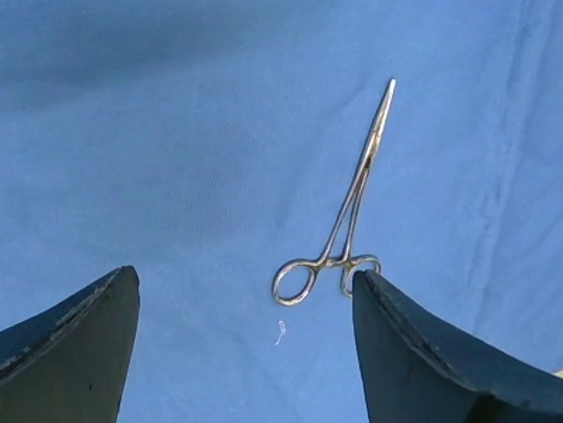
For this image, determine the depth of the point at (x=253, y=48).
around 21.8cm

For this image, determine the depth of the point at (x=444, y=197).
around 30.4cm

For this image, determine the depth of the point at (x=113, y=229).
around 23.3cm

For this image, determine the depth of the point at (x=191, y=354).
around 28.8cm

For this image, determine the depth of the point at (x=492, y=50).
around 26.5cm

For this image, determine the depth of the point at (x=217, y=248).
around 26.0cm

